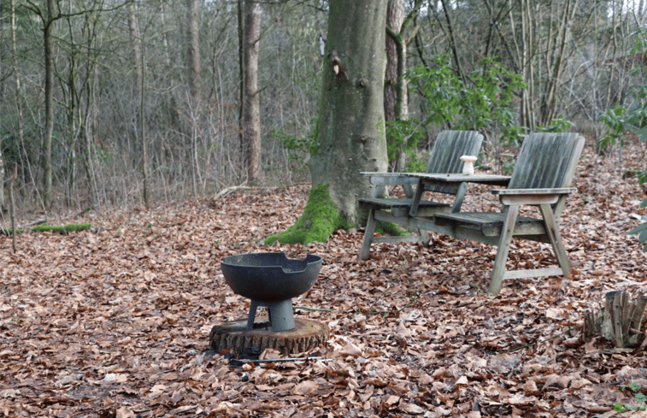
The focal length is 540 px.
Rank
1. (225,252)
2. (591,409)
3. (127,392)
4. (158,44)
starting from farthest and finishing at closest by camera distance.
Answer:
(158,44), (225,252), (127,392), (591,409)

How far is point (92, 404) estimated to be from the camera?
284 centimetres

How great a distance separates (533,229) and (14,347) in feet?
13.2

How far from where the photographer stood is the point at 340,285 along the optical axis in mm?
5004

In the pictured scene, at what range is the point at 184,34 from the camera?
17344mm

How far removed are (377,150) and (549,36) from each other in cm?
549

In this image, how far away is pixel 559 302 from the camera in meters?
3.83

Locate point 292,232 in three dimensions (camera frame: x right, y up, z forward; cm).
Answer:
(-37, -28, 644)

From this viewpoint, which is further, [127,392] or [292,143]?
[292,143]

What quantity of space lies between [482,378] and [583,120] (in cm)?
1286

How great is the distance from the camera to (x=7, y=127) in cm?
1409

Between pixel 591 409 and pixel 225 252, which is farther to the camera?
pixel 225 252

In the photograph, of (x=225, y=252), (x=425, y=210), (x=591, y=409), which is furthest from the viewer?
(x=225, y=252)

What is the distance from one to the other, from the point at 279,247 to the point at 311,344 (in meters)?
2.97

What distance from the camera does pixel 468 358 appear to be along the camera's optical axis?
305 centimetres

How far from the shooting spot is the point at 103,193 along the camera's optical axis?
1034 centimetres

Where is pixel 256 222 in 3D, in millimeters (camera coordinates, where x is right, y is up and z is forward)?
(-972, -199, 7895)

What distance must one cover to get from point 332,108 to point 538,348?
13.5ft

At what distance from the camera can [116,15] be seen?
1278 centimetres

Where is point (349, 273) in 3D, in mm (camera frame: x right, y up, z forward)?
(251, -627, 5301)

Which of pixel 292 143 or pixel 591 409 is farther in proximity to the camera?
pixel 292 143

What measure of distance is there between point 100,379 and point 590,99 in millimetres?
9650

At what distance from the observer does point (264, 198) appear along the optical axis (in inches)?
389
